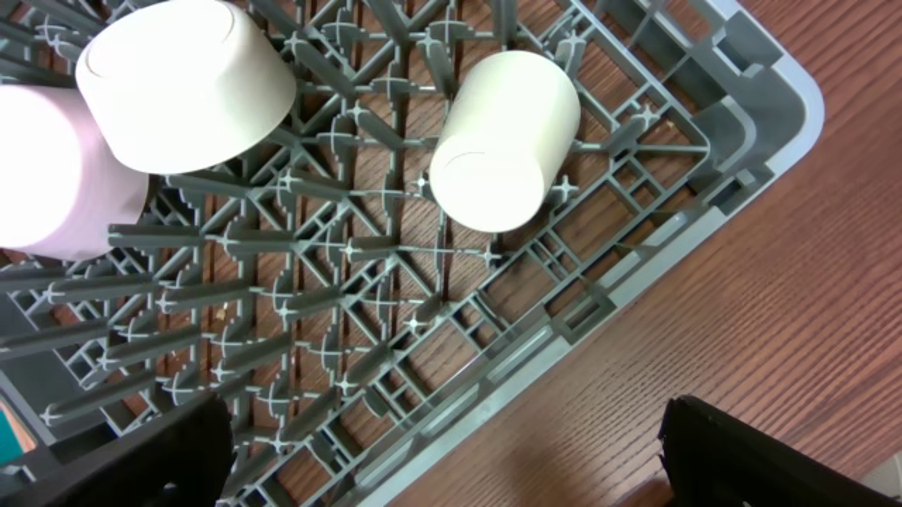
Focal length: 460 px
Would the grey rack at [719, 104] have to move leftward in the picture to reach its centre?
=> yes
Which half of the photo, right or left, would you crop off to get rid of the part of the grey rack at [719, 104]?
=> right
